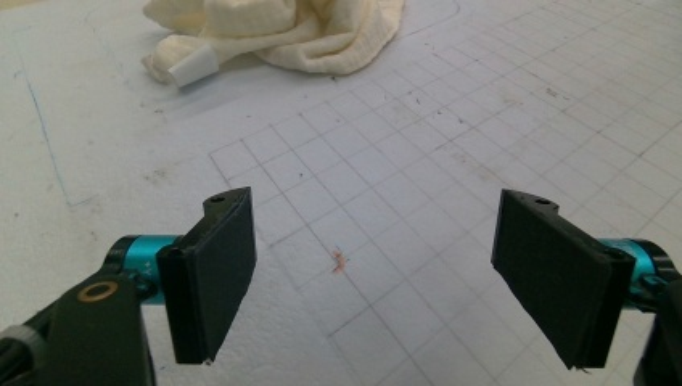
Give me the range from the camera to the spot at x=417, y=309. Looks like 14.3cm.
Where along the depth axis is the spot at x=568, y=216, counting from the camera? Roughly 17.3cm from the viewpoint.
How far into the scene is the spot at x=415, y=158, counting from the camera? Its depth is about 19.5cm.
